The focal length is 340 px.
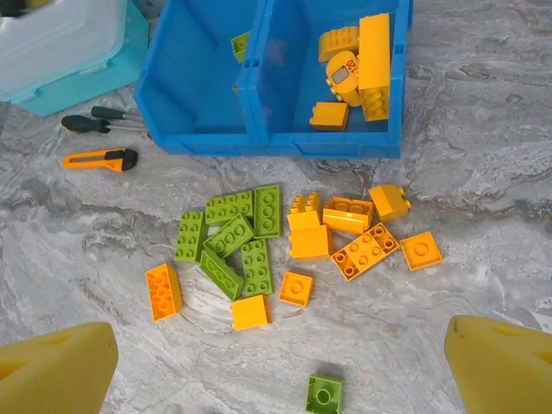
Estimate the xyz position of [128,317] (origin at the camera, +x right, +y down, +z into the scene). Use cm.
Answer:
(-19.5, 14.4, 43.7)

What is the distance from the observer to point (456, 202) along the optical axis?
34.8cm

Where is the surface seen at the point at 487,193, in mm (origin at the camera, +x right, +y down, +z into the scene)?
(214, -14, 340)

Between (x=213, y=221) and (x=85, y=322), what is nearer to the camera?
(x=213, y=221)

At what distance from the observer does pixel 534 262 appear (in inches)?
12.16

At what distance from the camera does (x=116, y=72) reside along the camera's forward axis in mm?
548

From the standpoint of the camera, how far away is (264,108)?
363mm

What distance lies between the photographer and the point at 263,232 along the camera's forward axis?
15.88 inches

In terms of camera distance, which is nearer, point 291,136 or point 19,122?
point 291,136

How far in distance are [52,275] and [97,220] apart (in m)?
0.107

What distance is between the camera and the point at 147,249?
461 millimetres

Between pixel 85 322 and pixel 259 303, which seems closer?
pixel 259 303

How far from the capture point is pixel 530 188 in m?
0.329

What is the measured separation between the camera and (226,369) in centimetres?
37.3

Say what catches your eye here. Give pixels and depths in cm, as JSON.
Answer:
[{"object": "orange-and-black utility knife", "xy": [99, 159], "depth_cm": 53.1}, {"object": "single green brick", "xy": [323, 395], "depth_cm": 31.7}]

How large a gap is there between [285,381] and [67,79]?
56.3cm

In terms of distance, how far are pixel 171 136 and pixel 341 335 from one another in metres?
0.316

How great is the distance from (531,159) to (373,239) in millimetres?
178
